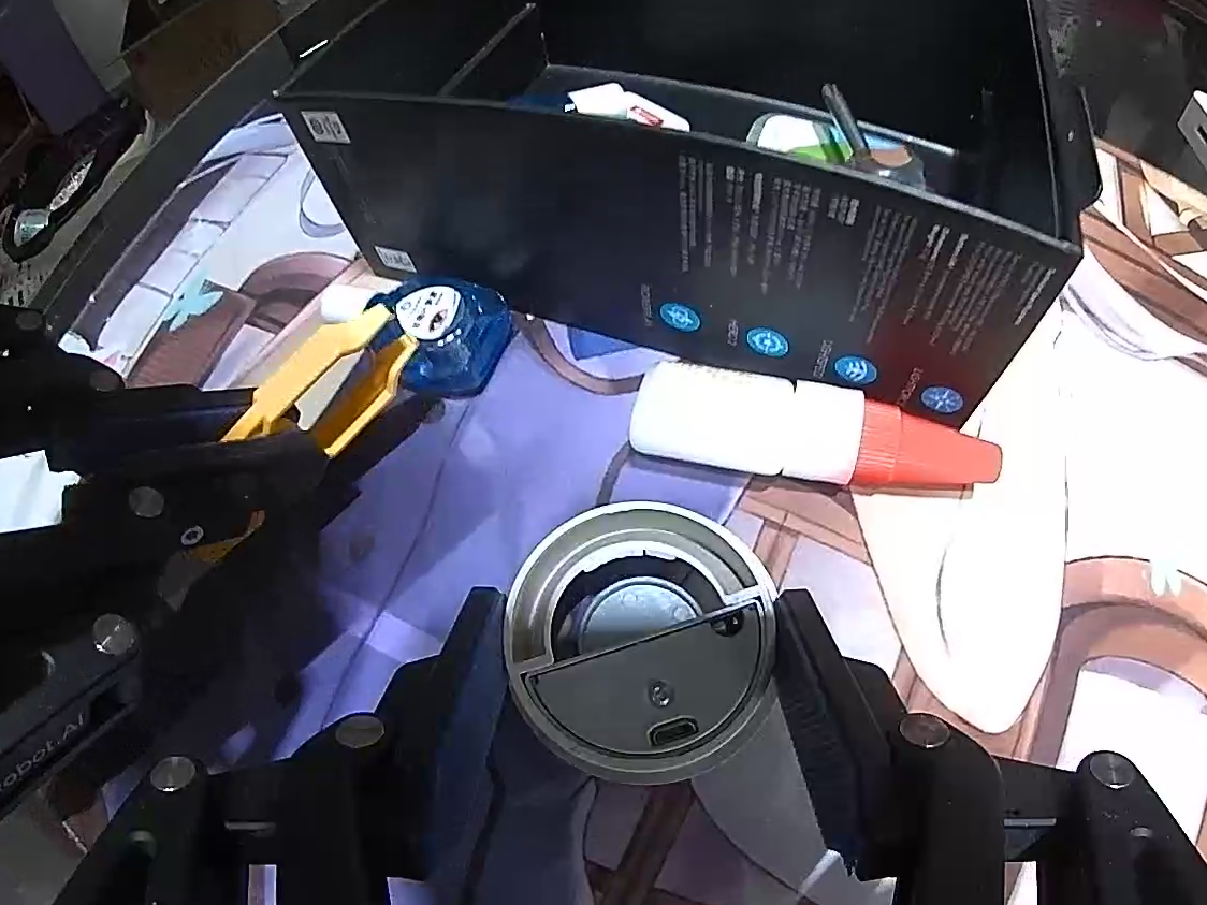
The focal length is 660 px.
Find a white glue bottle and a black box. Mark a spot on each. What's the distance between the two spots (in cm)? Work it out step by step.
White glue bottle: at (809, 428), depth: about 13.8 cm
Black box: at (716, 236), depth: about 12.3 cm
Offset in the image plane: about 4.3 cm
Depth offset = 13.8 - 12.3 = 1.5 cm
Total distance = sqrt(offset in the image plane^2 + depth offset^2) = sqrt(4.3^2 + 1.5^2) = 4.6 cm
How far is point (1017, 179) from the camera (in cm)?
12.6
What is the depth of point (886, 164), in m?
0.137
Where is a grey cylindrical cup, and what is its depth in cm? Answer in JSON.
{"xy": [640, 655], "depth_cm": 11.4}
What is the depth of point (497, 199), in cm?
13.6
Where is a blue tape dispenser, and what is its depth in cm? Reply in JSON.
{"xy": [446, 335], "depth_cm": 15.6}
